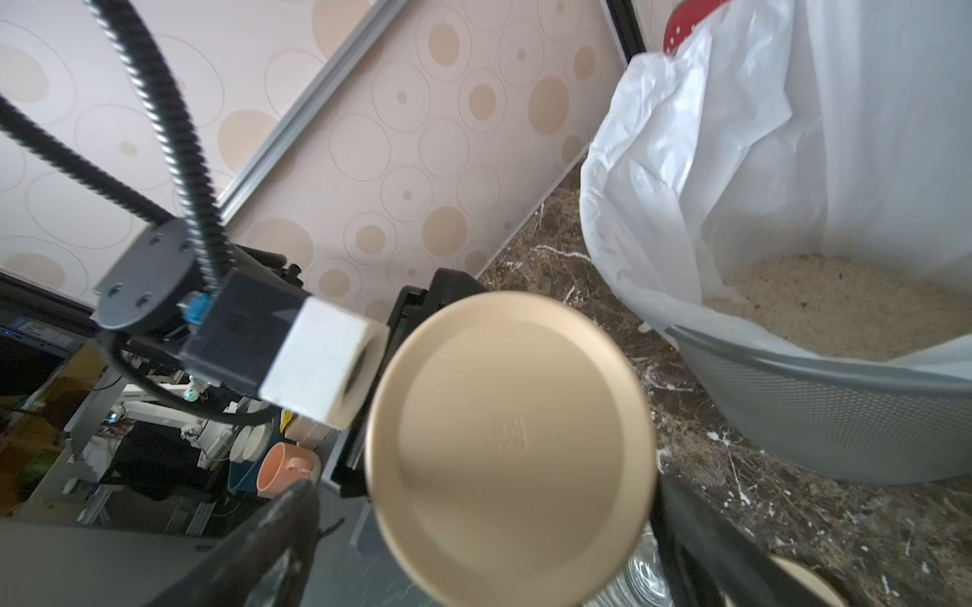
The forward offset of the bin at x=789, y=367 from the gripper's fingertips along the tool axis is 0.038 metres.
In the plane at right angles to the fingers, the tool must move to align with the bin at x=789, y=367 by 0.110 metres right and 0.013 metres up.
